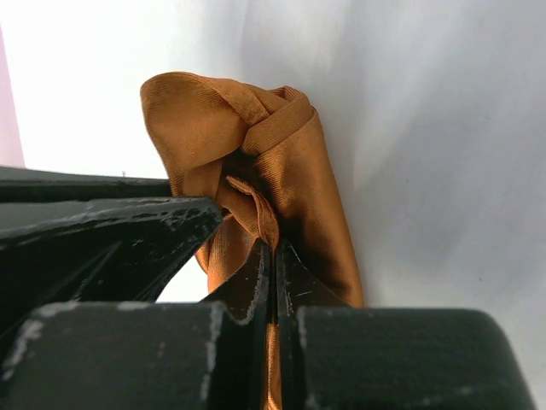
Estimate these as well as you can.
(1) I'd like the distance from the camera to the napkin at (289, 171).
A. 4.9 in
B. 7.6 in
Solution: A
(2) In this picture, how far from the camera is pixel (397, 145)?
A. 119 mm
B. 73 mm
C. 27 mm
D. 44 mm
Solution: A
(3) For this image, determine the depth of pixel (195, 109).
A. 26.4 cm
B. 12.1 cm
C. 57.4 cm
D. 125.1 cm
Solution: B
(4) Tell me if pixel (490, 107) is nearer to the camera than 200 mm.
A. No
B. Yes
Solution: B
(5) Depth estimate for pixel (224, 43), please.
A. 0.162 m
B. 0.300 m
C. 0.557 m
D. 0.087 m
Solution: A
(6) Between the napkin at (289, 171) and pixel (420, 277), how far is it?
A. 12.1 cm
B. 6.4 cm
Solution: B
